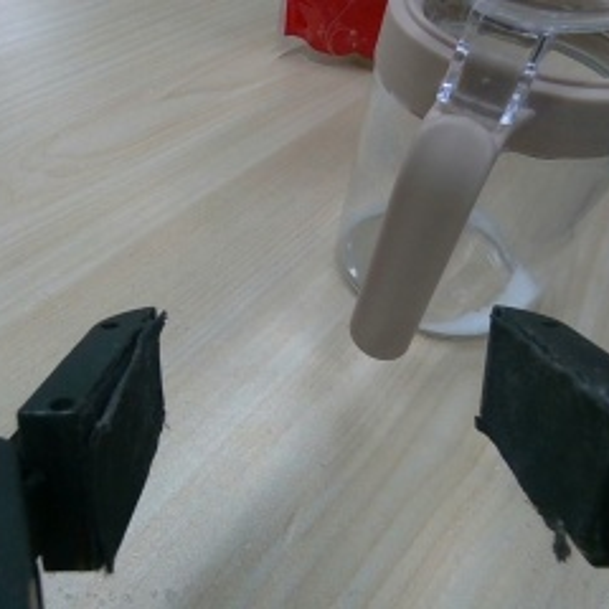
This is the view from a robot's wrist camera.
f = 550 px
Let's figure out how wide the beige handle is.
1.6 cm.
